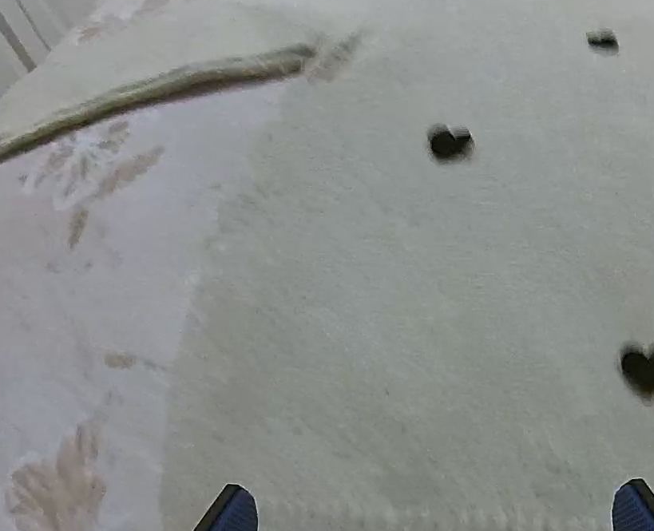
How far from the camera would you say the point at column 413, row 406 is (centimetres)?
about 14.6 centimetres
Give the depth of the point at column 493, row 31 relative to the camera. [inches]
about 9.9 inches
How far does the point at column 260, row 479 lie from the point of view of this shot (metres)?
about 0.145 metres
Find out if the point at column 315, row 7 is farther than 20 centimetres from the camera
yes
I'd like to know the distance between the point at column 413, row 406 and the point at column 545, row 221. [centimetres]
about 8.7 centimetres
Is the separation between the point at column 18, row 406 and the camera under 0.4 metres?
yes
